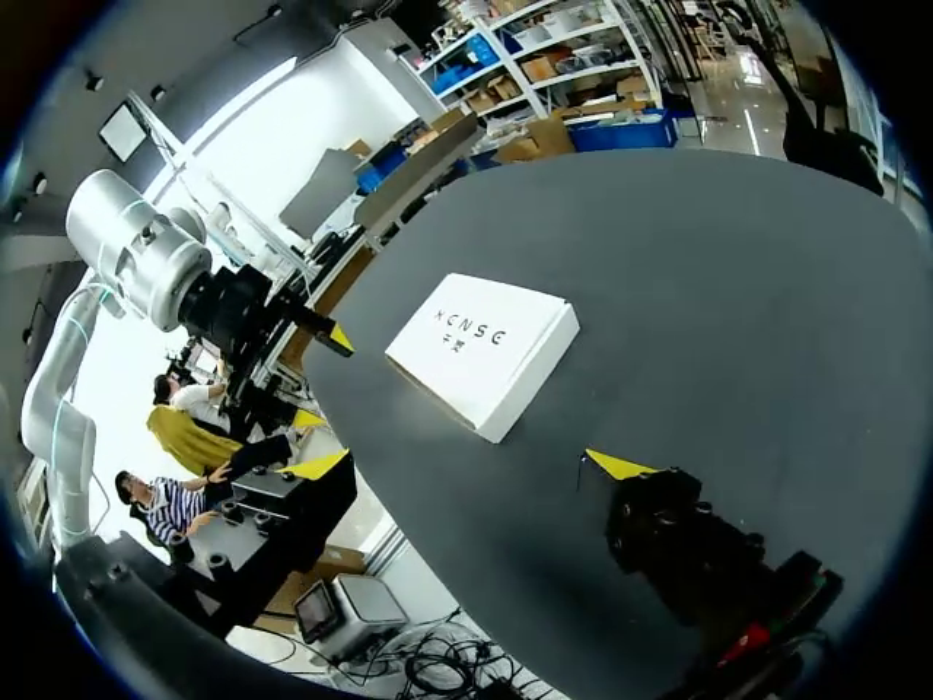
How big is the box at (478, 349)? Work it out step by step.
True size ≈ 13.5 cm
Endpoints: (440, 399), (526, 288)
Size in pixels = √((526 - 440)² + (399 - 288)²) = 140 px
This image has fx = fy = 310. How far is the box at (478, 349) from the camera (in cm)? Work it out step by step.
Depth = focal length · true size / size in pixels = 310 · 13.5 / 140 = 29.9 cm
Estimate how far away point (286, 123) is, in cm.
225.0
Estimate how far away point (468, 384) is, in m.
0.272
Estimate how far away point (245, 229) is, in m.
1.473
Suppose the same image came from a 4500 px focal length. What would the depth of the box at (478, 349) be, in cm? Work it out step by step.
Depth = focal length · true size / size in pixels = 4500 · 13.5 / 140 = 433.9 cm
